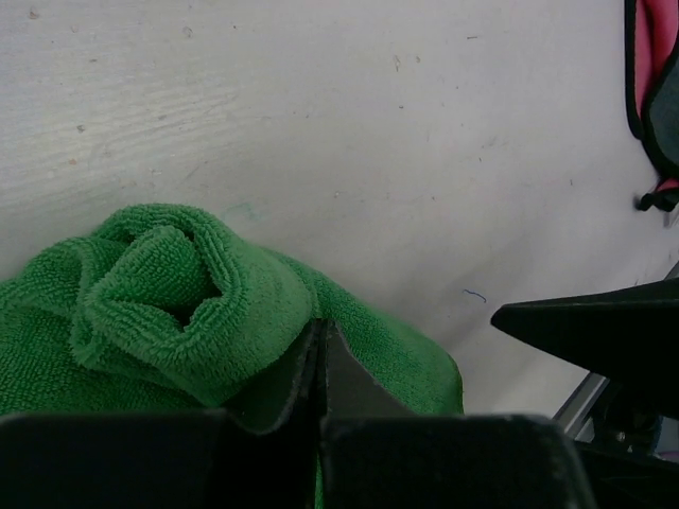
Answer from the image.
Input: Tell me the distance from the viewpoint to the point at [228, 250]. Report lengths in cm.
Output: About 10.5cm.
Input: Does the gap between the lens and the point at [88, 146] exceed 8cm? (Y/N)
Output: Y
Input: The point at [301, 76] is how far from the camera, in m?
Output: 0.162m from the camera.
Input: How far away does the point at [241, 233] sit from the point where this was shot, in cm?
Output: Its depth is about 15.1cm.
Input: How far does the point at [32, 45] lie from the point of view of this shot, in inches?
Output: I'd estimate 4.4in.
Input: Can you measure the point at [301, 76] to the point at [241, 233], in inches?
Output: Roughly 2.6in.
